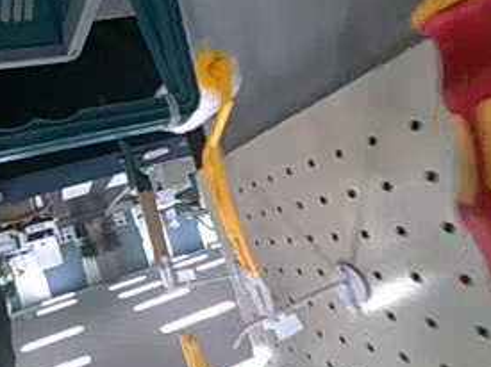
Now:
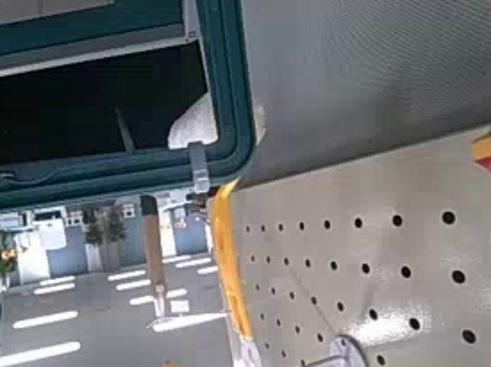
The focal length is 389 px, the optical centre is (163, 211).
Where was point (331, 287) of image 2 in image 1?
[323, 221]
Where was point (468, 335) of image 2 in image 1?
[446, 226]
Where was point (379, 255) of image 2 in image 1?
[361, 178]
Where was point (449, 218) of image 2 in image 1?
[415, 125]
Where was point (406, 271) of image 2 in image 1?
[387, 186]
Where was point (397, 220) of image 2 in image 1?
[372, 140]
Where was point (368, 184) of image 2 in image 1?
[341, 115]
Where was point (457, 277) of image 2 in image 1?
[432, 177]
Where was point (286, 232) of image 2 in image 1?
[276, 182]
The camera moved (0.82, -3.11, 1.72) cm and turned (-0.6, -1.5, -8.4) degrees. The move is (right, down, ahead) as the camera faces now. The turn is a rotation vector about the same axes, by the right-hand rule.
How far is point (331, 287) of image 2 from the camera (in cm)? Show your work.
In image 1: (323, 221)
Lens distortion: small
Corrected for the turn = (323, 221) rotated by (0.6, 1.5, 8.4) degrees = (332, 241)
Shift in y = 241 - 287 = -46 px
Pixels from centre = 241 - 211 = 30 px
Depth = (focal length · move down - pixels from centre · move ahead) / shift = (389 · (-3.11) - 30 · 1.72) / (-46) = (-1209.79 - 51.6) / (-46) = -1261.39 / (-46) = 27.4 cm
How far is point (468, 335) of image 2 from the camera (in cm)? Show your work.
In image 1: (446, 226)
Lens distortion: small
Corrected for the turn = (446, 226) rotated by (0.6, 1.5, 8.4) degrees = (457, 265)
Shift in y = 265 - 335 = -70 px
Pixels from centre = 265 - 211 = 54 px
Depth = (focal length · move down - pixels from centre · move ahead) / shift = (389 · (-3.11) - 54 · 1.72) / (-70) = (-1209.79 - 92.88) / (-70) = -1302.67 / (-70) = 18.6 cm
